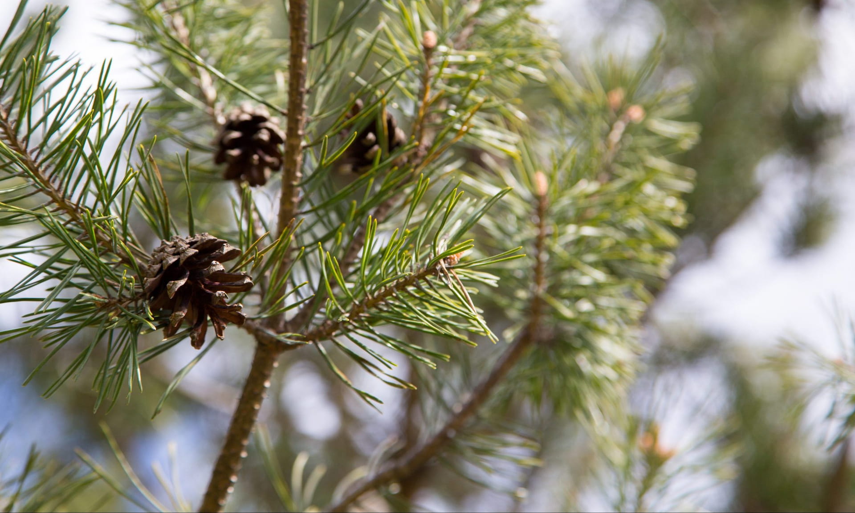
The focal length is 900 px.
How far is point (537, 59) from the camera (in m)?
0.491
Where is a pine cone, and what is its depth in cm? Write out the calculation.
Location: (195, 285)
Edges: (172, 238), (221, 338)
Apparent span = √((221 - 172)² + (338 - 238)²) = 111 px
Physical span ≈ 4.4 cm
Distance = focal length · physical span / apparent span = 900 · 4.4 / 111 = 35.7 cm
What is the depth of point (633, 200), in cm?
53.4
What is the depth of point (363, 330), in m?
0.391
